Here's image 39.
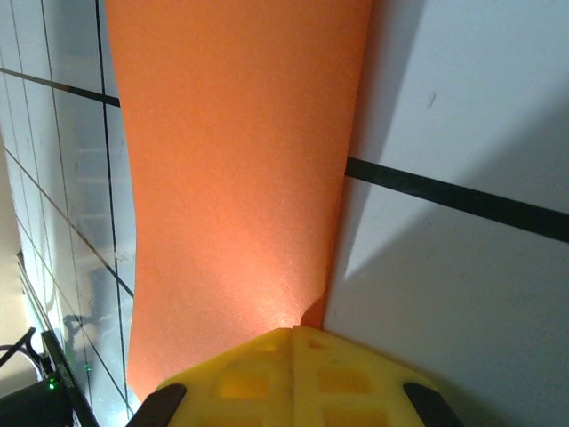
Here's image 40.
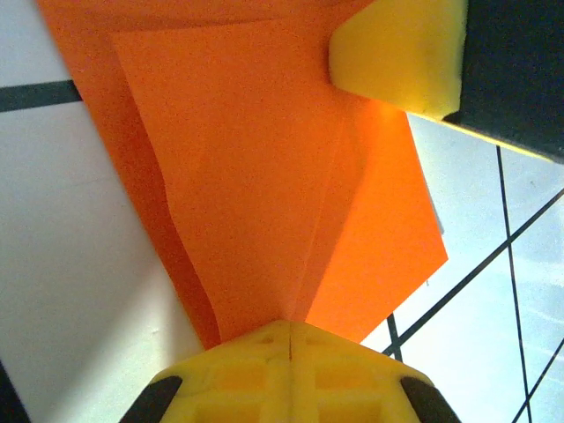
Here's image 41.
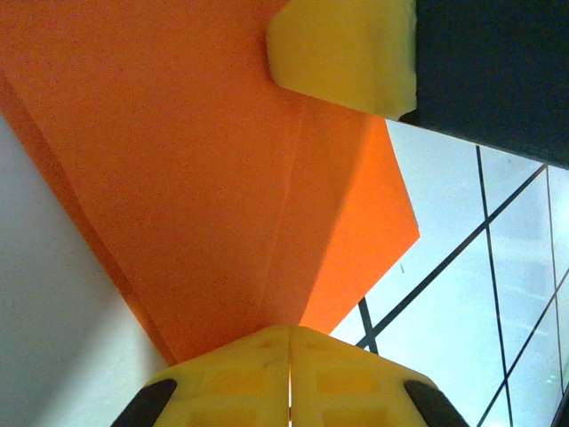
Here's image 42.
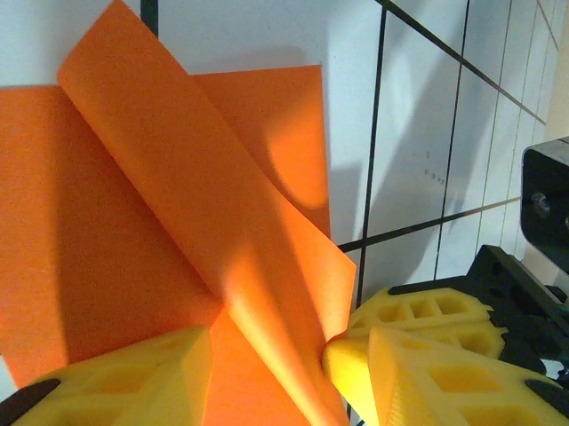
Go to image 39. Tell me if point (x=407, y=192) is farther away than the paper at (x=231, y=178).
No.
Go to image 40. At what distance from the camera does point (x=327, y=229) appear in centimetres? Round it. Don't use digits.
Ten centimetres.
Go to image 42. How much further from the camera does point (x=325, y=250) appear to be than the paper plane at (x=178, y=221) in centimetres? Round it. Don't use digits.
Four centimetres.
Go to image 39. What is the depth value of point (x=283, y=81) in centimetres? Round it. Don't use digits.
Eight centimetres.
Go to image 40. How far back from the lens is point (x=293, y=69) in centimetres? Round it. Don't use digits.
Nine centimetres.
